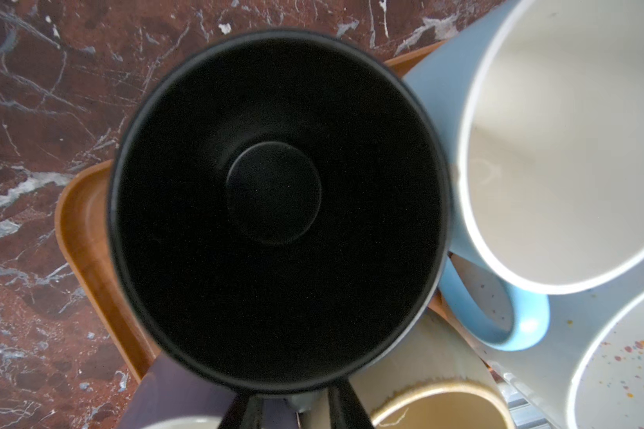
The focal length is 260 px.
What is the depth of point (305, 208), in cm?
14.9
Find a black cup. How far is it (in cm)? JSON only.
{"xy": [280, 188], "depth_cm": 14.6}
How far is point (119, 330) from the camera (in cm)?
16.5
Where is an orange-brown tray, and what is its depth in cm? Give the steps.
Location: (82, 204)
Edges: (78, 174), (126, 363)
Apparent span = sqrt((126 - 78)^2 + (363 - 174)^2) = 195 px
Actual span: about 10.9 cm
Depth = focal length * actual span / apparent span = 260 * 10.9 / 195 = 14.5 cm
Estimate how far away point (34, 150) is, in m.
0.147
